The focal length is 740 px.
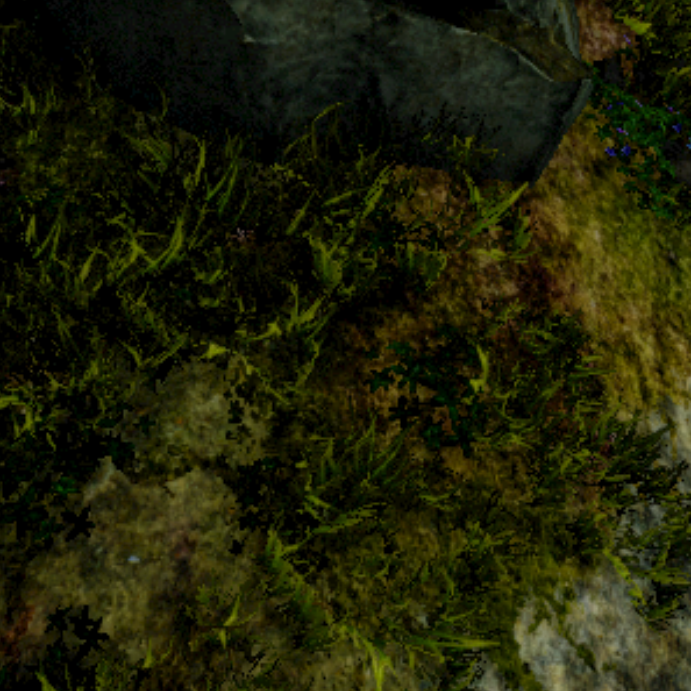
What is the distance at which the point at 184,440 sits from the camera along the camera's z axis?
3143mm

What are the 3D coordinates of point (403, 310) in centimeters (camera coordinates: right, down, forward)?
(30, -20, 375)

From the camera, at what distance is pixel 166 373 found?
3263 mm

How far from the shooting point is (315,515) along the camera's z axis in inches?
117

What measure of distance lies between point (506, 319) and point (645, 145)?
190cm

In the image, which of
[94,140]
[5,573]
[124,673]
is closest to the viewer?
[124,673]

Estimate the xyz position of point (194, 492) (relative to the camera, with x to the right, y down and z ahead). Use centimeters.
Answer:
(-57, 54, 306)

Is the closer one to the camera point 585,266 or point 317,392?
point 317,392

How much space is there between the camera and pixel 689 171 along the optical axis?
4.98 meters

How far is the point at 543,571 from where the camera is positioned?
342 cm

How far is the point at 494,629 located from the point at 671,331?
2.33 metres

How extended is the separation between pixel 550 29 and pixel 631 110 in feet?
4.49

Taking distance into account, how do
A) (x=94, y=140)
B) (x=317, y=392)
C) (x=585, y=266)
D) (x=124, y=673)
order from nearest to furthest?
(x=124, y=673) → (x=317, y=392) → (x=94, y=140) → (x=585, y=266)

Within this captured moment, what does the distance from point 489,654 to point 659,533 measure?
125 centimetres

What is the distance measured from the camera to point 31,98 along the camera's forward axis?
3.65 meters

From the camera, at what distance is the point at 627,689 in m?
3.30

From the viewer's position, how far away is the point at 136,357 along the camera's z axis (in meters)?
3.04

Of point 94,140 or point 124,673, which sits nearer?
point 124,673

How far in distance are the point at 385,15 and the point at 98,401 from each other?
2215mm

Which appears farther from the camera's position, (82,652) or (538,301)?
(538,301)

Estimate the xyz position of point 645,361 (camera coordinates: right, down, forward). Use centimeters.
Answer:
(179, 7, 436)

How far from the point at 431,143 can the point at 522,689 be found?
106 inches

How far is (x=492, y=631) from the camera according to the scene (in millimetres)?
2950
